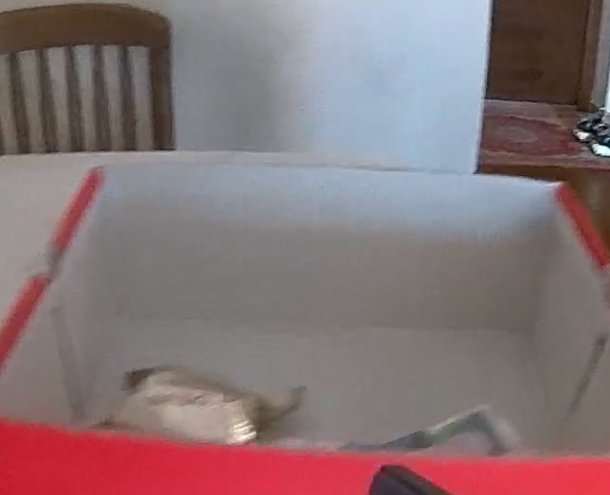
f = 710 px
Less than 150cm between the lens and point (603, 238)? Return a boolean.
False
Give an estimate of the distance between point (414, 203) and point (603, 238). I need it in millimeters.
1951
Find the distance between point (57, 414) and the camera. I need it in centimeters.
32.5
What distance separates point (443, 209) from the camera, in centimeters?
40.6
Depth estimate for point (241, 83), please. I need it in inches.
51.3
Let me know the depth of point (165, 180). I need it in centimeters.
39.8
